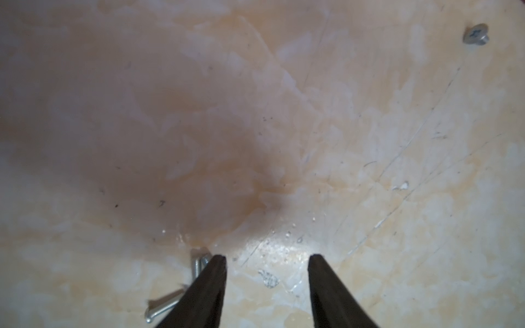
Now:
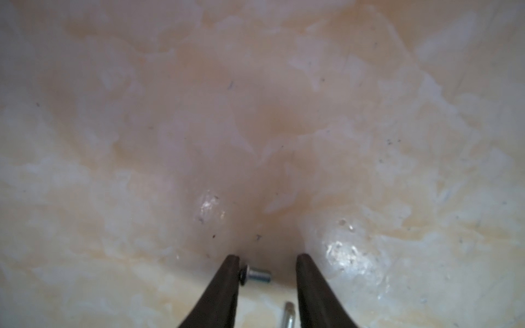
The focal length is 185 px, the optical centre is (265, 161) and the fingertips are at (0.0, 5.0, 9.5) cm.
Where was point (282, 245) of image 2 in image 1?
[185, 208]
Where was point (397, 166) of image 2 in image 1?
[272, 137]
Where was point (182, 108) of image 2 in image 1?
[76, 82]
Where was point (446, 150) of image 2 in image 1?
[303, 126]
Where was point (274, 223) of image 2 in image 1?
[176, 189]
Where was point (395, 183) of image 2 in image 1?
[271, 151]
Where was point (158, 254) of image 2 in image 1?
[51, 230]
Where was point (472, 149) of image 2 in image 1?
[319, 125]
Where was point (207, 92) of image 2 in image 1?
[104, 70]
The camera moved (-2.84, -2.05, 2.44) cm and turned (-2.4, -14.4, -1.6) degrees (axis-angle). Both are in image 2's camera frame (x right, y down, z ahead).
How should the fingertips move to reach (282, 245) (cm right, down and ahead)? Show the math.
Same point in image 1: (185, 208)
Lens distortion: small
Corrected for the turn = (185, 208) rotated by (2.4, 14.4, 1.6) degrees = (235, 195)
Disparity in y = 195 − 245 = -50 px
Pixels from centre = 195 − 161 = 34 px
Depth = (focal length × move down − pixels from centre × move ahead) / disparity = (185 × (-2.05) − 34 × 2.44) / (-50) = (-379.25 − 82.96) / (-50) = -462.21 / (-50) = 9.2 cm
Right of the camera ≈ 0.9 cm
Down from the camera ≈ 3.9 cm
From the fingertips = (right, down, depth) − fingertips = (0.9, 3.9, 9.2) − (0.0, 5.0, 9.5) = (0.9, -1.1, -0.3) cm
Is that point where the fingertips would close? maybe
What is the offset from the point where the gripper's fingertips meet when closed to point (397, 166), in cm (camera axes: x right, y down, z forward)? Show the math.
Same point in image 1: (272, 137)
Lens distortion: small
Corrected for the turn = (272, 137) rotated by (2.4, 14.4, 1.6) degrees = (321, 129)
Disparity in x = 321 − 397 = -76 px
Pixels from centre = 321 − 265 = 56 px
Depth = (focal length × move right − pixels from centre × move ahead) / disparity = (185 × (-2.84) − 56 × 2.44) / (-76) = (-525.4 − 136.64) / (-76) = -662.04 / (-76) = 8.7 cm
Right of the camera = (x − centre x) × depth / focal length = (397 − 265) × 8.7 / 185 = 6.2 cm
Down from the camera = (y − centre y) × depth / focal length = (166 − 161) × 8.7 / 185 = 0.2 cm
From the fingertips = (right, down, depth) − fingertips = (6.2, 0.2, 8.7) − (0.0, 5.0, 9.5) = (6.2, -4.8, -0.8) cm
Is that point where the fingertips would close? no
